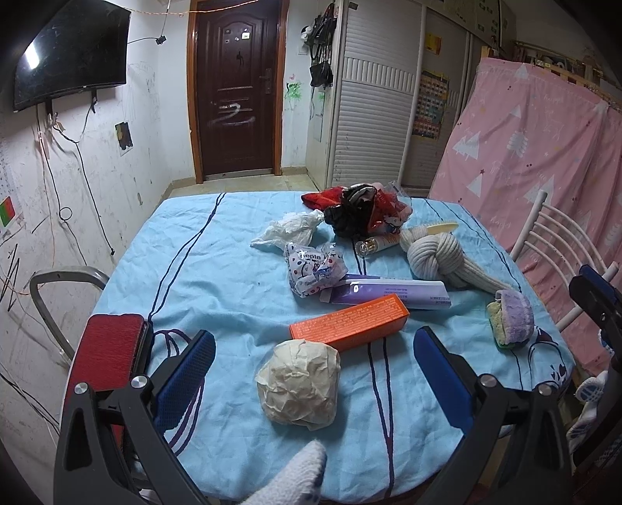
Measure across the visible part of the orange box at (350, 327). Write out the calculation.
Real span ≈ 3.0 cm
Endpoints: (345, 308), (356, 346)
Span in pixels = √((356 − 345)² + (346 − 308)²) = 40 px
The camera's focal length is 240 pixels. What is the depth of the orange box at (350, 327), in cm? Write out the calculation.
Distance = focal length × real span ÷ span in pixels = 240 × 3.0 ÷ 40 = 18.0 cm
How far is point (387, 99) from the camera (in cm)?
153.1
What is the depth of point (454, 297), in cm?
21.9
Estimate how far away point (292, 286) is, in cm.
21.9
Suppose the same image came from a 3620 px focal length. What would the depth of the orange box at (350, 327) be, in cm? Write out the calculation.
Distance = focal length × real span ÷ span in pixels = 3620 × 3.0 ÷ 40 = 271.5 cm
